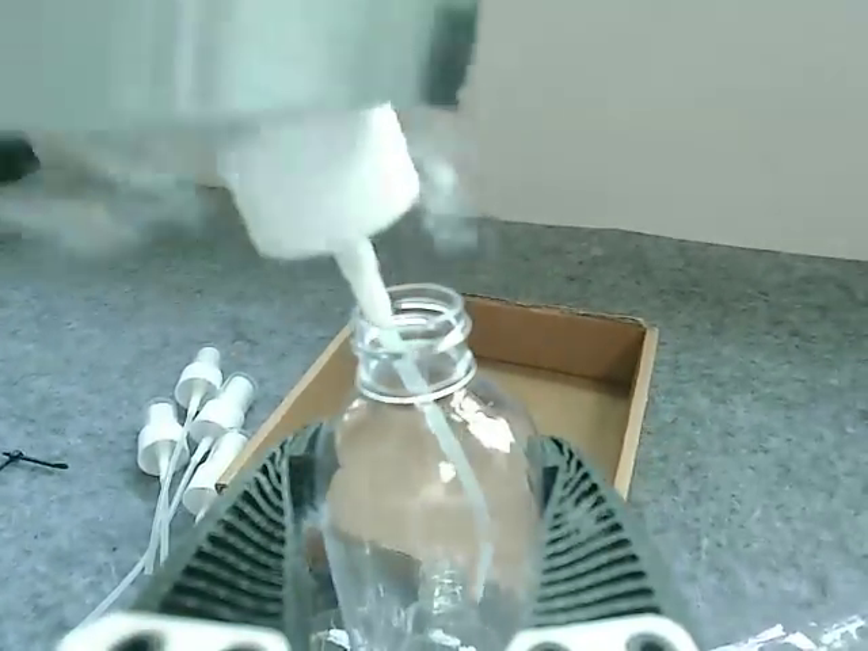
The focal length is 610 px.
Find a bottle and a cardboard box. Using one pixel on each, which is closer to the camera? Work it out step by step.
Bottle: at (429, 480), depth ~ 9.7 cm
Cardboard box: at (577, 366), depth ~ 32.6 cm
Comparison: 9.7 < 32.6
Closer: bottle
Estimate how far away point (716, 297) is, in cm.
38.0
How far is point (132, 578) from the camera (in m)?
0.253
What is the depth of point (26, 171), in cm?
64.5
